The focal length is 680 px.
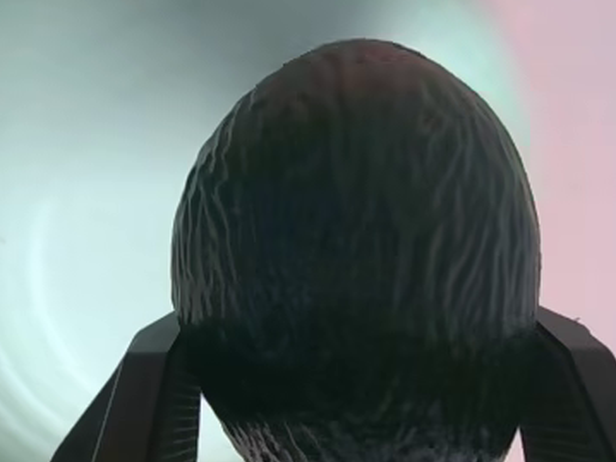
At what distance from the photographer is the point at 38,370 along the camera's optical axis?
0.174m

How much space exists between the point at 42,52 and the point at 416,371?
0.366 ft

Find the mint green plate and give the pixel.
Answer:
(21, 265)

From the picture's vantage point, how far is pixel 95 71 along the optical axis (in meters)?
0.158

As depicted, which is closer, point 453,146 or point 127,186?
point 453,146

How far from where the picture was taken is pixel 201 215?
100 mm

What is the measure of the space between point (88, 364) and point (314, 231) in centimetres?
11.2

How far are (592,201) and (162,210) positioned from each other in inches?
5.87

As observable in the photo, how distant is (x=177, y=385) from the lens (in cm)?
10.1

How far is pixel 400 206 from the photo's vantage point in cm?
8.9

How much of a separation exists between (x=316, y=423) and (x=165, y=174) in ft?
0.312

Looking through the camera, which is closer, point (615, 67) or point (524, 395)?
point (524, 395)

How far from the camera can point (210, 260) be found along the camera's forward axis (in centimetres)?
9.9

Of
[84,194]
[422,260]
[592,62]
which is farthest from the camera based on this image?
[592,62]

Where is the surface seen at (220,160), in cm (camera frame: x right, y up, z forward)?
(-1.3, 1.0, 9.8)

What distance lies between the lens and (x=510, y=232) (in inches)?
3.86

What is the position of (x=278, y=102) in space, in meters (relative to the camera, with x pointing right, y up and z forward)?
(-0.004, 0.018, 0.095)

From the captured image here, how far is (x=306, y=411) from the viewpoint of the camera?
0.096 meters
